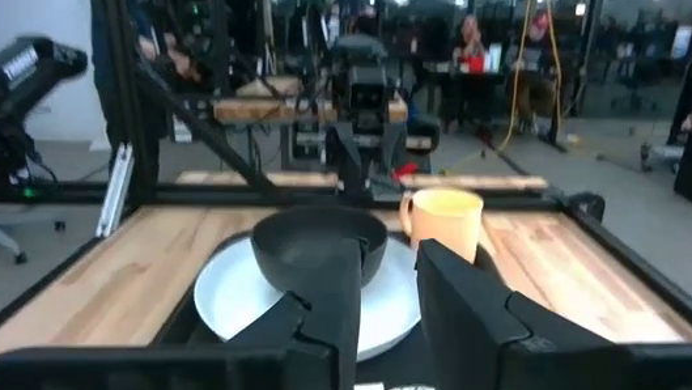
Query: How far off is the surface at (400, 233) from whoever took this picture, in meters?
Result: 0.621 m.
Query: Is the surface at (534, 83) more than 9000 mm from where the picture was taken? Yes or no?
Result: No.
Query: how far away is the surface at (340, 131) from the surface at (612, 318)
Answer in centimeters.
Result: 37.5 cm.
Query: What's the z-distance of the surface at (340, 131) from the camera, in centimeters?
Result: 51.5 cm.
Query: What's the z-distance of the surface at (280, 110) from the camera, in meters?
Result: 1.576 m.
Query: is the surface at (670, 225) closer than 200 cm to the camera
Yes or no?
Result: No.
